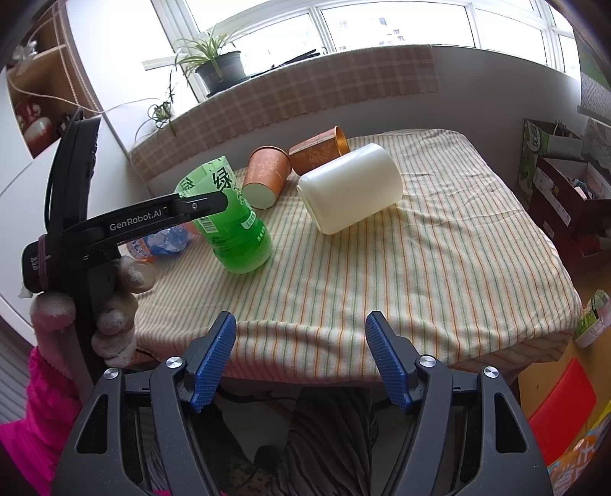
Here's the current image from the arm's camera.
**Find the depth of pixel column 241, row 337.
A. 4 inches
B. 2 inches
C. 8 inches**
C

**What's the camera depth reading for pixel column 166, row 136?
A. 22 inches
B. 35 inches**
A

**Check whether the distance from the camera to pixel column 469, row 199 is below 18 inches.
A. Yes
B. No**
A

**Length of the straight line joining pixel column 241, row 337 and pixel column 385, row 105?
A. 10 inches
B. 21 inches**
B

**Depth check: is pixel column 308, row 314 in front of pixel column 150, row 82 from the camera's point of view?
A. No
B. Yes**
B

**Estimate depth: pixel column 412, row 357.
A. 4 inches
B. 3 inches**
B

